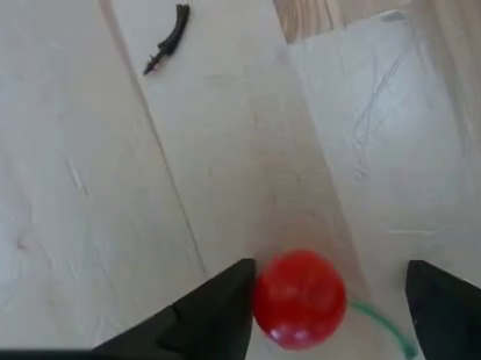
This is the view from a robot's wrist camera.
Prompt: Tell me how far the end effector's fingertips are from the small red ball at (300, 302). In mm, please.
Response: Straight-line range from the fingertips to the small red ball at (300, 302): 18 millimetres.

